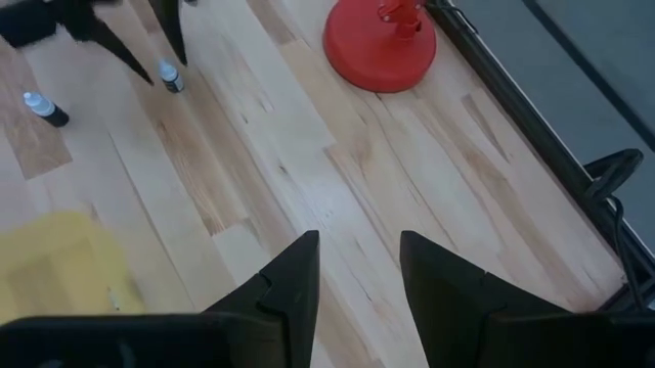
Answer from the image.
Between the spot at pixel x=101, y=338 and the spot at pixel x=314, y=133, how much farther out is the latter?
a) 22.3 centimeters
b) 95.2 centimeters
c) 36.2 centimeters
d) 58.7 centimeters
c
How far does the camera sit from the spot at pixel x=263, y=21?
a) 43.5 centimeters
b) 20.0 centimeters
a
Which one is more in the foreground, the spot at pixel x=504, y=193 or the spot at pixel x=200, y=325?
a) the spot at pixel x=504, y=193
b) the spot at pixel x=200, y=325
b
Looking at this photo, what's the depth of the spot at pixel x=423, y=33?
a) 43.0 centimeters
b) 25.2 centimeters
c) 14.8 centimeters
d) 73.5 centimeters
a
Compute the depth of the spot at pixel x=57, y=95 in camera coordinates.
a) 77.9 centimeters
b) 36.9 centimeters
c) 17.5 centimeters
b
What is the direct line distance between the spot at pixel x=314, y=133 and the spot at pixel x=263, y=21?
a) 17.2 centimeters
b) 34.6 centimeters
a
